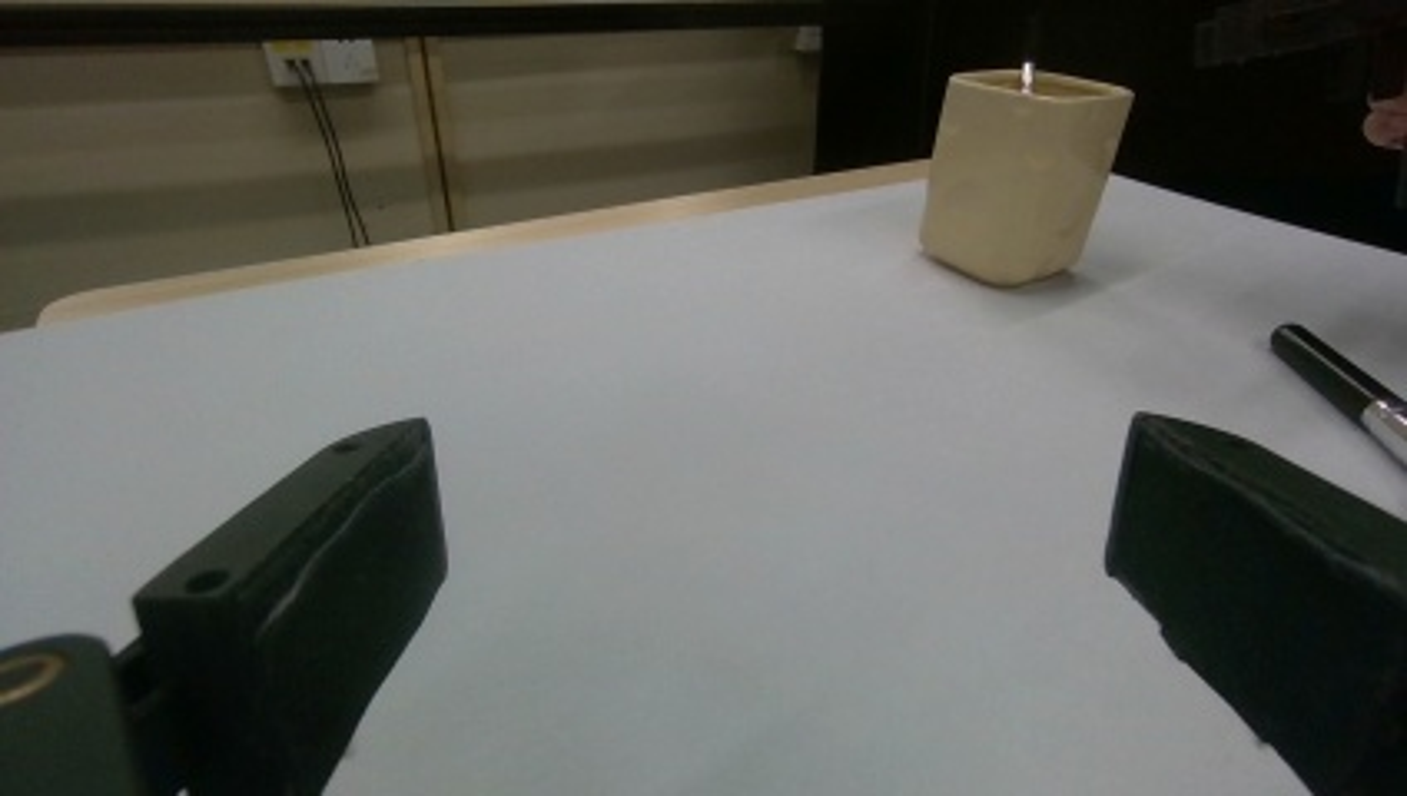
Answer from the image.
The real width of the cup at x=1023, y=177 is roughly 97 millimeters.
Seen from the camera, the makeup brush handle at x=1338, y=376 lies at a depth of 332 millimeters.
